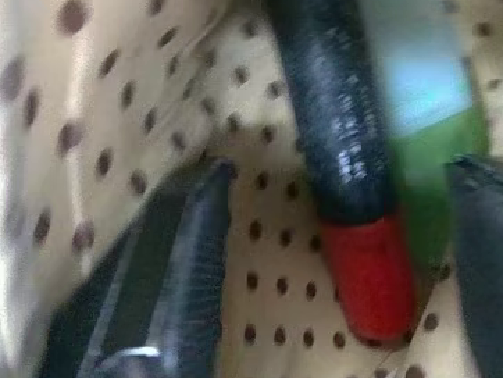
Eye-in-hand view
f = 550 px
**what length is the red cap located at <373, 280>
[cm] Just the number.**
2.5

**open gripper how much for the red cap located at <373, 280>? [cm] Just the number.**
1.5

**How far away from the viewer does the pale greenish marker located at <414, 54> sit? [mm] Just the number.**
113

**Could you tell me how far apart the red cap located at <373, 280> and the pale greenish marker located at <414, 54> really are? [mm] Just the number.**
47

